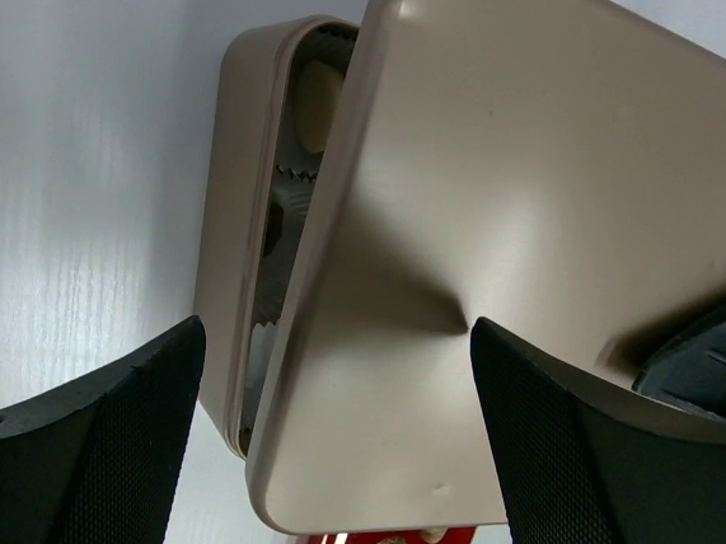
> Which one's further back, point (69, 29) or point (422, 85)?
point (69, 29)
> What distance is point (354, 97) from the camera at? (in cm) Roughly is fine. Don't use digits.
twelve centimetres
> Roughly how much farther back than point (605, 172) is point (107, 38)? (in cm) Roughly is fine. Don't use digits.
three centimetres
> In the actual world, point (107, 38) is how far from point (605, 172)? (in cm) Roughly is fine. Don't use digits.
eighteen centimetres
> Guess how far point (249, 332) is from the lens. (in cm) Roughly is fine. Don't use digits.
twenty centimetres
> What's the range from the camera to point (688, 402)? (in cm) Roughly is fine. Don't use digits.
nineteen centimetres
